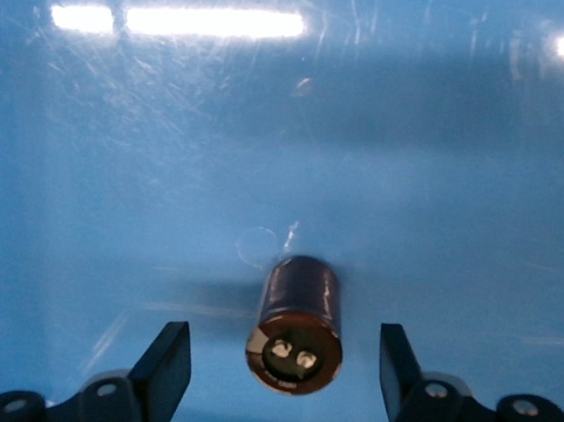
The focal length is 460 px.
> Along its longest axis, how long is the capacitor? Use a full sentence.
The estimated length of the capacitor is 4.9 cm.
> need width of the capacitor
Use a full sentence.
The real width of the capacitor is roughly 2.7 cm.
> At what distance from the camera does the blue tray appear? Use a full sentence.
In camera coordinates, the blue tray has a depth of 16.6 cm.
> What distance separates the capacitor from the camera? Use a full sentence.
The range from the camera to the capacitor is 13.5 cm.
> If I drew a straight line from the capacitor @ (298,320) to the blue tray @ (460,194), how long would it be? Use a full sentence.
The direct distance between the capacitor and the blue tray works out to 7.5 cm.
